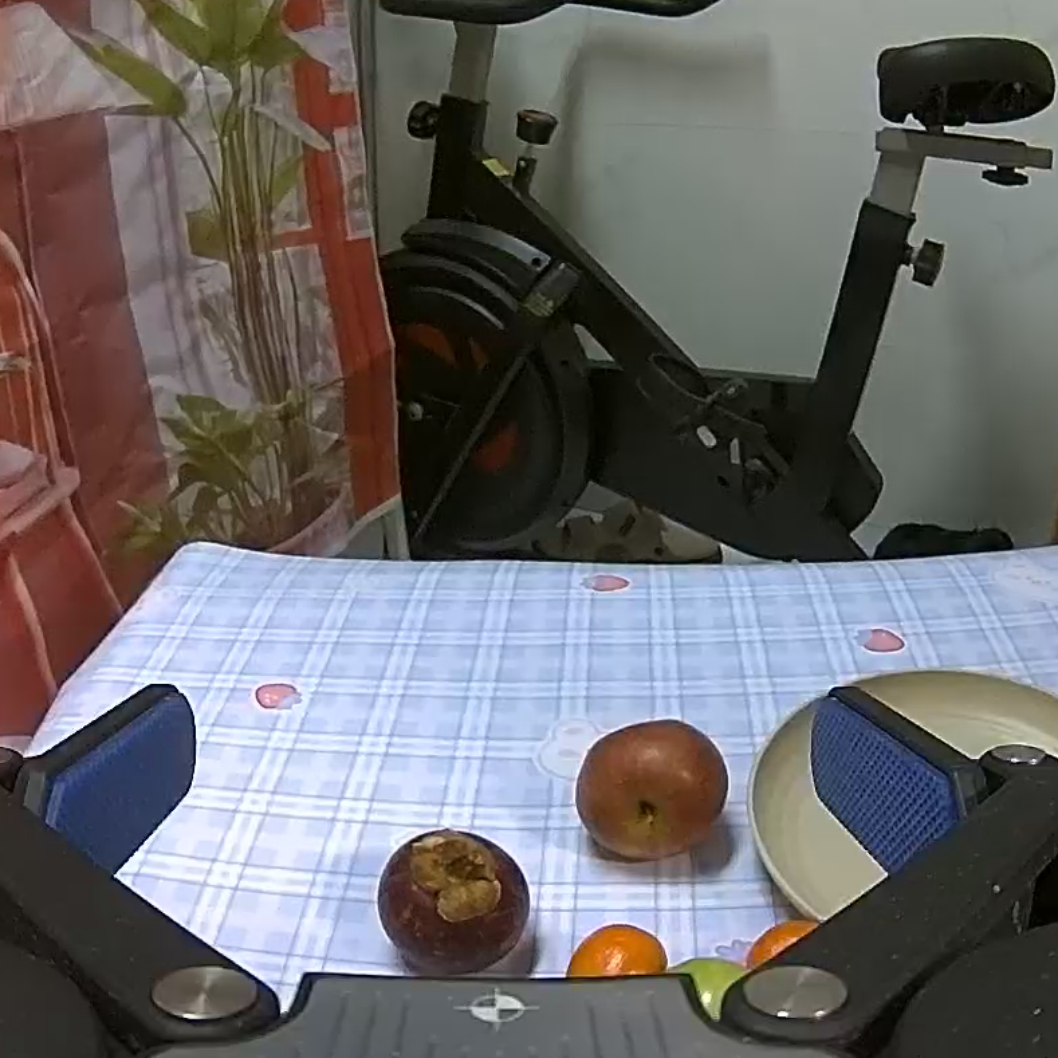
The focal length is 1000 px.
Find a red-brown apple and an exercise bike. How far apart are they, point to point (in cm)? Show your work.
Red-brown apple: pixel (651, 787), depth: about 39.1 cm
Exercise bike: pixel (604, 310), depth: about 128.3 cm
Gap in the image plane: about 33.0 cm
Depth gap = 128.3 - 39.1 = 89.2 cm
Straight-line distance = sqrt(gap in the image plane^2 + depth gap^2) = sqrt(33.0^2 + 89.2^2) = 95.1 cm
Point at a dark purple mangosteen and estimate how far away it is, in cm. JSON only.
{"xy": [453, 900], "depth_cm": 34.1}
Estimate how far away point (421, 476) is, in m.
1.521
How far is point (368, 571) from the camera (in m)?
0.668
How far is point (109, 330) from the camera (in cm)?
97.2
